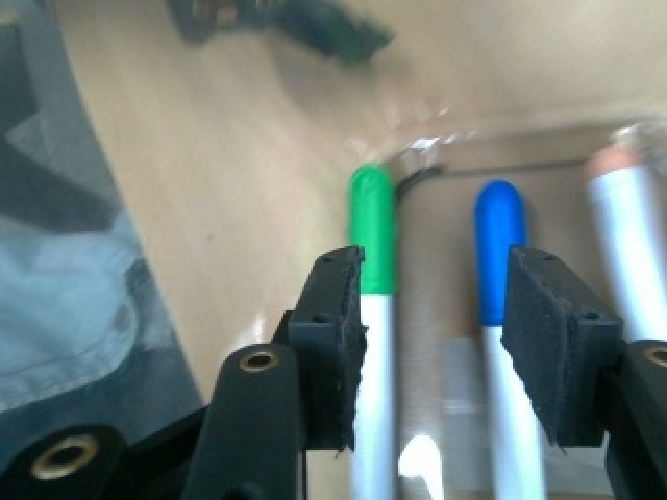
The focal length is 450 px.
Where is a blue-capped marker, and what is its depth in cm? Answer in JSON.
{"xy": [517, 432], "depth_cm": 13.8}
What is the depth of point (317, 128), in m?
0.189
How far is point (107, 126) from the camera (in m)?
0.214
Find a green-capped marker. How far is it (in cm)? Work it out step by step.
Pixel: (372, 190)
Edge pixels: (373, 165), (373, 292)
Apparent span = 292 − 165 = 127 px
True span ≈ 4.7 cm
Depth = focal length × true span ÷ apparent span = 450 × 4.7 ÷ 127 = 16.7 cm
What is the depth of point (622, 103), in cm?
16.2
